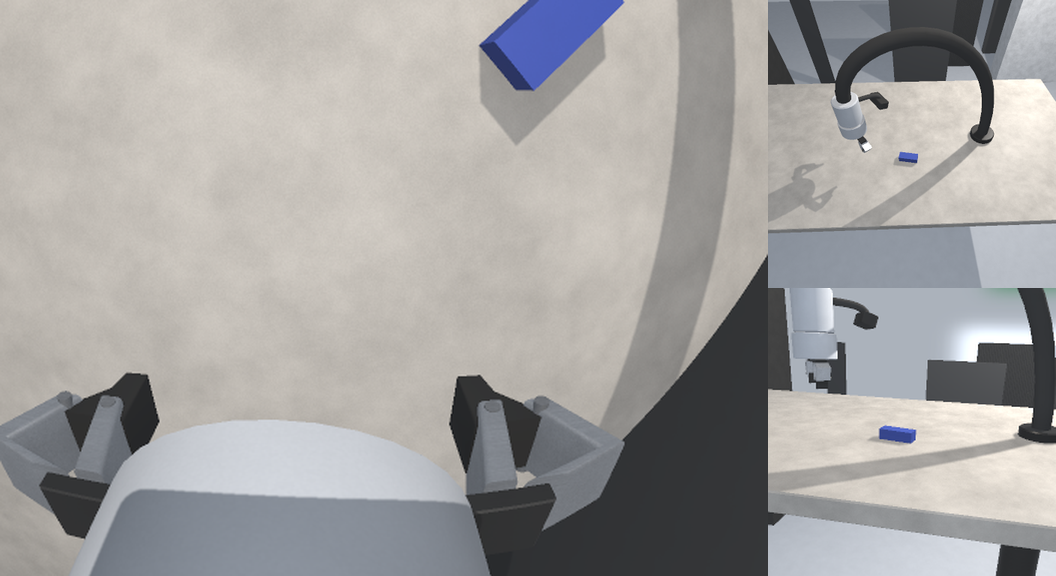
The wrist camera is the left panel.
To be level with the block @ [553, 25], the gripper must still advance 75 mm.
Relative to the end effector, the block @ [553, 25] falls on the right.
